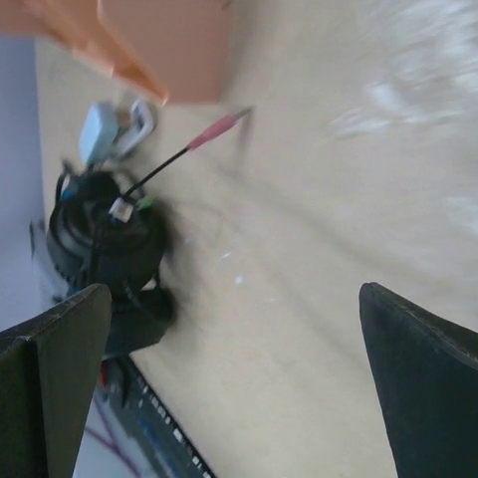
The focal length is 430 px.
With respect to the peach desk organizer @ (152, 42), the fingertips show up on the right side of the frame.
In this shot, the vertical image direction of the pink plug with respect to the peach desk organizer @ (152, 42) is down.
